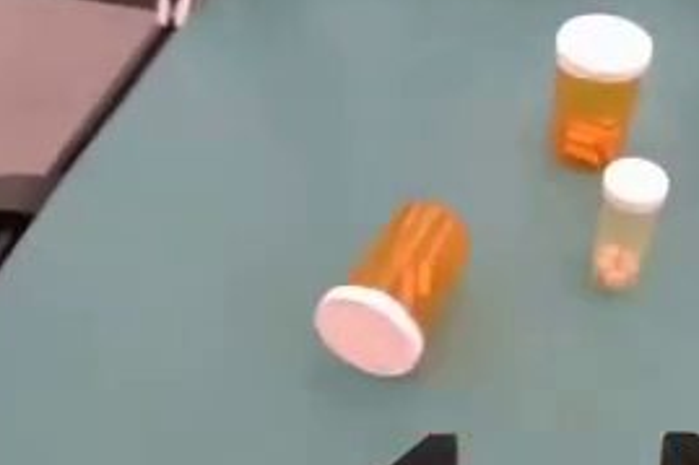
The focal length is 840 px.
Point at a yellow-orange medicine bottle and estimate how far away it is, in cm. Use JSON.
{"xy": [632, 183], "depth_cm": 34.9}
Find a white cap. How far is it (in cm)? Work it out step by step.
Pixel: (604, 45)
Endpoints: (557, 48), (653, 48)
Size in the image = 653 - 557 = 96 px
Physical size ≈ 4.5 cm
Depth = focal length * physical size / size in the image = 840 * 4.5 / 96 = 39.4 cm
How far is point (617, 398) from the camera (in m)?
0.35
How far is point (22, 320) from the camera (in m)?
0.36
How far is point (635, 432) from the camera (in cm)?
34.2
